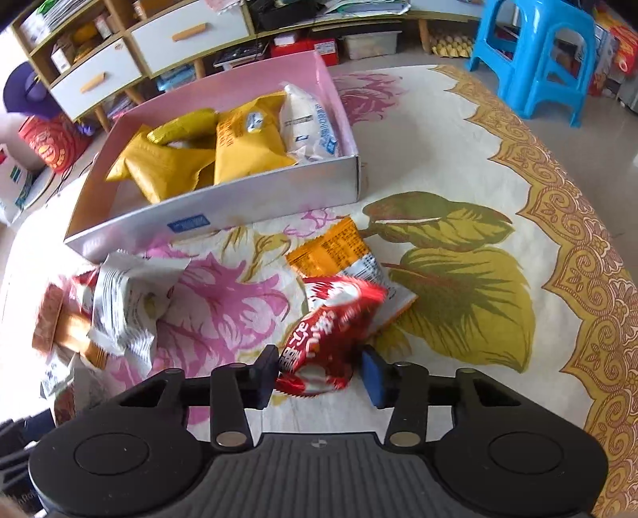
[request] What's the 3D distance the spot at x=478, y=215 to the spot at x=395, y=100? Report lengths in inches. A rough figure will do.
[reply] 6 inches.
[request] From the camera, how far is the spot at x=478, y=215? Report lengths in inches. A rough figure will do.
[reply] 8 inches.
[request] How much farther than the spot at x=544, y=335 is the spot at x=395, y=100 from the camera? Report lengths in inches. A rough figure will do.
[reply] 4 inches.
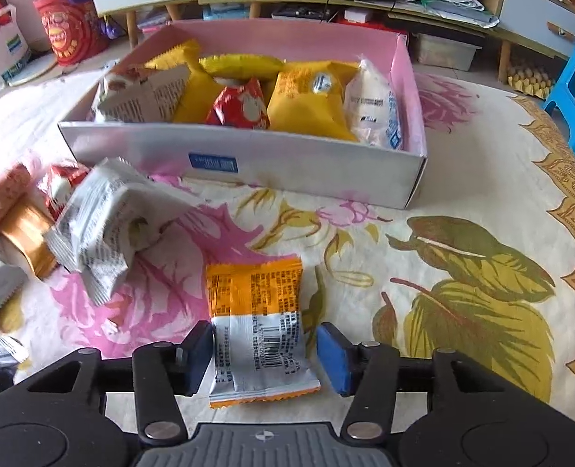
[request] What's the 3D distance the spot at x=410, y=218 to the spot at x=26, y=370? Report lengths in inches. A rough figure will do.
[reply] 10 inches.
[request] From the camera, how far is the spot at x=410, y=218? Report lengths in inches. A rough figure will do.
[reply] 8 inches.
